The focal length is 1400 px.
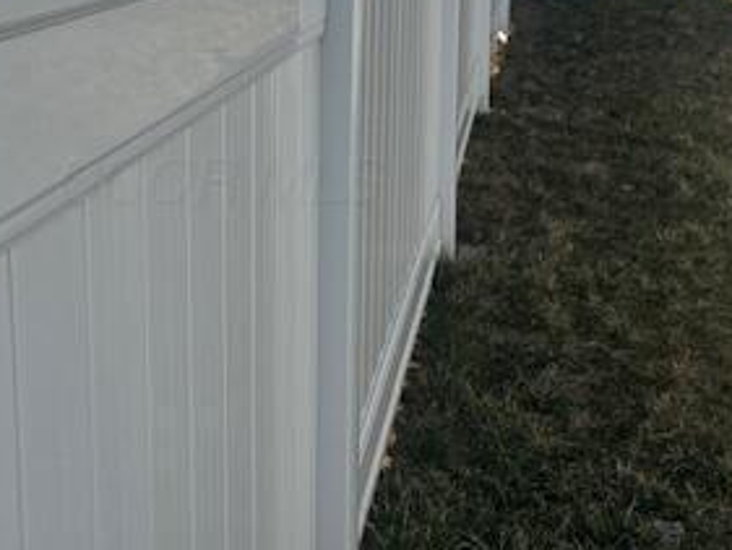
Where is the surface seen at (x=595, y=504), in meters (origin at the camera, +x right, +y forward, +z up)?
(0.61, 3.89, -0.61)

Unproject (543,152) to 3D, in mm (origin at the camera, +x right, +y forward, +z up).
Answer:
(908, 7343, 636)

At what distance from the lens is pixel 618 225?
6178 millimetres

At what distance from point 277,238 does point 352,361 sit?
0.62 meters

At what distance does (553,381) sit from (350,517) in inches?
65.0

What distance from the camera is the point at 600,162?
23.4 feet

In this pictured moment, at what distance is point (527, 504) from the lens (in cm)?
389

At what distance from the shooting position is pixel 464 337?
16.3ft

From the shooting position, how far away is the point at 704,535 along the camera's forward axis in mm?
3770

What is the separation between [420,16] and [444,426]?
51.5 inches

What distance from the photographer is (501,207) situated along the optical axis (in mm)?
6492

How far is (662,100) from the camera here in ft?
27.7

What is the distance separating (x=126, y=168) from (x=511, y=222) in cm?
474

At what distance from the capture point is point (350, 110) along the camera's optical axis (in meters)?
2.90

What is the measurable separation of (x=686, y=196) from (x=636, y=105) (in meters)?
1.85

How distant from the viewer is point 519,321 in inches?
202

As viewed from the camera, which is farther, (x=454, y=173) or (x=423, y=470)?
(x=454, y=173)

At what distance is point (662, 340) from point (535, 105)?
3.58 m

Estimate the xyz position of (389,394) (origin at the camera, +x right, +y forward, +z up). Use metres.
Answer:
(0.06, 4.11, -0.34)
